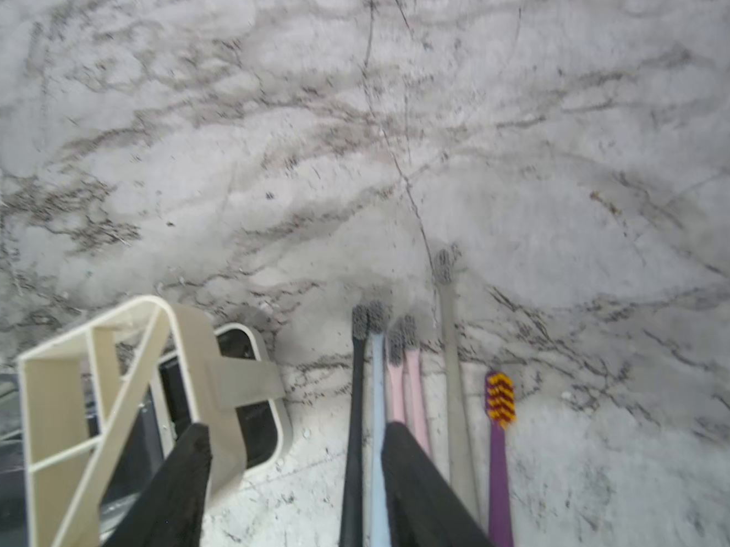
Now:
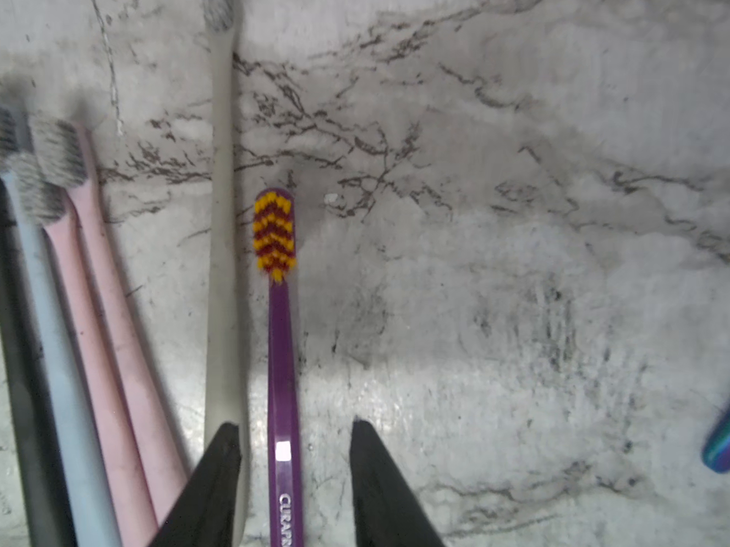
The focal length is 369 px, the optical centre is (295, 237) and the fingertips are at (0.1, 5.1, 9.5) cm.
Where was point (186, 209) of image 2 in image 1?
[468, 378]
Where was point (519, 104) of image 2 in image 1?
[707, 366]
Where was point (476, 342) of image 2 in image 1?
[691, 537]
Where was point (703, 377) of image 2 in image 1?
out of view
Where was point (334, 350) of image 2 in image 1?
[568, 505]
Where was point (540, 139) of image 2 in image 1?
[729, 394]
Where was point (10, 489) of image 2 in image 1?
[322, 531]
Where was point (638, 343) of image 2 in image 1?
out of view
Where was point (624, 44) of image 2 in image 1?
out of view
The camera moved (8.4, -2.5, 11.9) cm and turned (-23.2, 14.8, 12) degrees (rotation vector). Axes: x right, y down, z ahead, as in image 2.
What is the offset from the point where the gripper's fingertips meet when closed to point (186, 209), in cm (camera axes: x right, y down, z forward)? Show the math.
Same point in image 1: (468, 378)
Lens distortion: small
With the camera's turn undone = (468, 378) rotated by (23.2, -14.8, -12) degrees = (364, 193)
Shift in x = 364 - 186 = 178 px
Pixels from centre = 364 - 295 = 69 px
Depth = (focal length × move right - pixels from centre × move ahead) / shift = (369 × 8.4 - 69 × 11.9) / 178 = (3099.6 - 821.1) / 178 = 2278.5 / 178 = 12.8 cm
Right of the camera = (x - centre x) × depth / focal length = (186 - 295) × 12.8 / 369 = -3.8 cm
Down from the camera = (y - centre y) × depth / focal length = (209 - 237) × 12.8 / 369 = -1.0 cm
From the fingertips = (right, down, depth) - fingertips = (-3.8, -1.0, 12.8) - (0.1, 5.1, 9.5) = (-3.9, -6.1, 3.3) cm
Between the fingers? no
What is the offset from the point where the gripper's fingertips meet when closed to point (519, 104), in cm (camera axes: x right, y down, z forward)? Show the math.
Same point in image 1: (707, 366)
Lens distortion: small, but non-square pixels can throw off triangulation
Depth by eye ≈ 12.5 cm
Right of the camera ≈ 7.6 cm
Down from the camera ≈ -4.2 cm
From the fingertips = (right, down, depth) - fingertips = (7.6, -4.2, 12.5) - (0.1, 5.1, 9.5) = (7.5, -9.3, 3.0) cm
Between the fingers? no
